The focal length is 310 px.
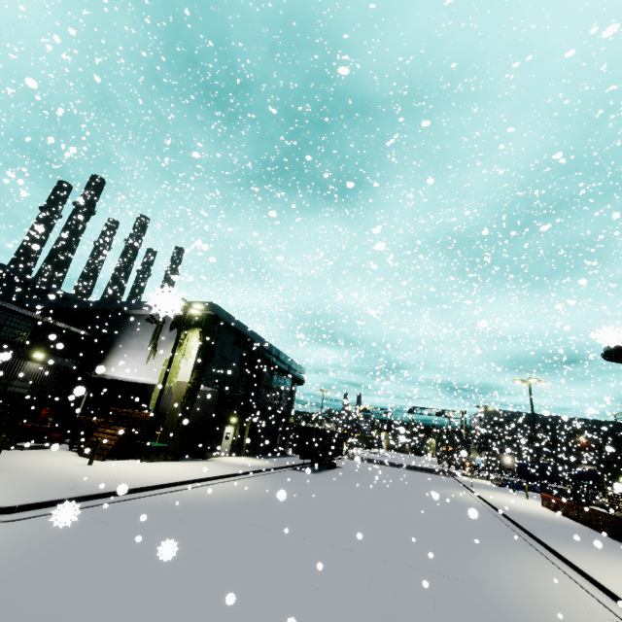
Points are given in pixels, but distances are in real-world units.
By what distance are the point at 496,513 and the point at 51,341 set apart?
31426mm

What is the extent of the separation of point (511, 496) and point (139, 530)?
106 feet

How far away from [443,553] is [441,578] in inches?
98.7

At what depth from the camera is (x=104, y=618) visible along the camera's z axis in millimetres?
4898

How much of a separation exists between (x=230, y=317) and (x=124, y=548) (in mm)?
18052

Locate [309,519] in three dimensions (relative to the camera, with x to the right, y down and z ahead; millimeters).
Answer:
(-57, 8185, 12211)

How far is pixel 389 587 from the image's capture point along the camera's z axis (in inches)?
292

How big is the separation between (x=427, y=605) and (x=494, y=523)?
13200 mm

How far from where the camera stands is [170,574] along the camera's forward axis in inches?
257

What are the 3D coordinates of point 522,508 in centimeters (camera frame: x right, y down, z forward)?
(1465, 1370, 2155)

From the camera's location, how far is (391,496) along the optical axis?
20516mm

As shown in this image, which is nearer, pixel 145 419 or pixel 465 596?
pixel 465 596

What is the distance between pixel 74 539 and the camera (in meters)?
7.48

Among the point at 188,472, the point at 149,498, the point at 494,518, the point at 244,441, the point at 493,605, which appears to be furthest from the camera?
the point at 244,441

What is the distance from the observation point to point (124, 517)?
31.1 ft

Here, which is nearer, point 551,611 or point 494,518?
point 551,611

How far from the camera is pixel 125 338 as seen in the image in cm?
2484

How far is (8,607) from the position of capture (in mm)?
4832

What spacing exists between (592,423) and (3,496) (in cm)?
10223

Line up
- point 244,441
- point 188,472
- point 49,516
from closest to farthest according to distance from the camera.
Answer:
point 49,516 < point 188,472 < point 244,441

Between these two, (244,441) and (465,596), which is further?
(244,441)

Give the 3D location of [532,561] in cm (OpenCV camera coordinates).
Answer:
(786, 890, 1106)

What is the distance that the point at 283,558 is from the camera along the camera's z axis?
26.8 feet
